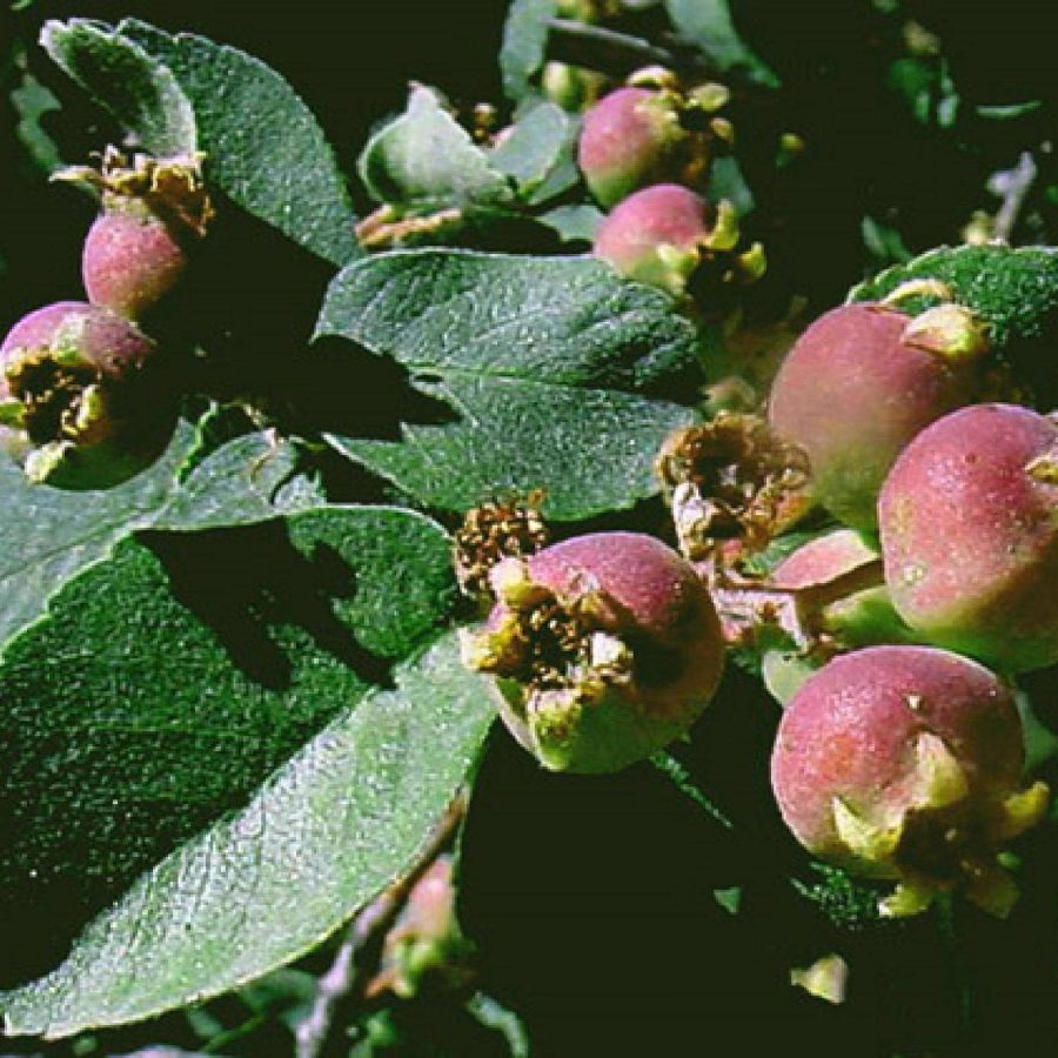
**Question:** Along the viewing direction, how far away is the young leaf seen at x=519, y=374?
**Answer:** Roughly 128 millimeters

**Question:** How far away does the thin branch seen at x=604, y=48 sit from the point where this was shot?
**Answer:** Roughly 178 millimeters

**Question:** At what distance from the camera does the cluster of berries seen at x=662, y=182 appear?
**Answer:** Roughly 155 millimeters

